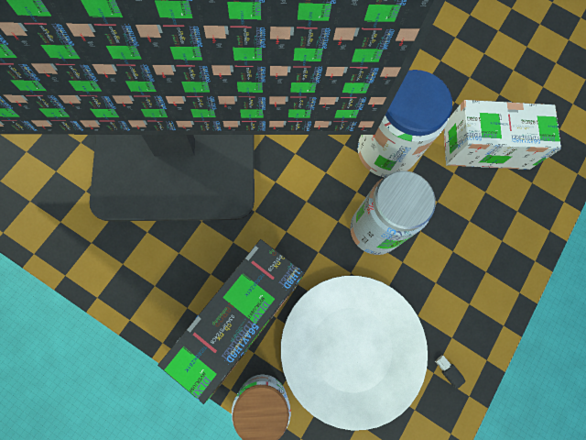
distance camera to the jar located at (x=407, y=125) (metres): 0.49
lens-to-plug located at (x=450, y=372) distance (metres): 0.56
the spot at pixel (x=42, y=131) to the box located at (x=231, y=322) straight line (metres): 0.31
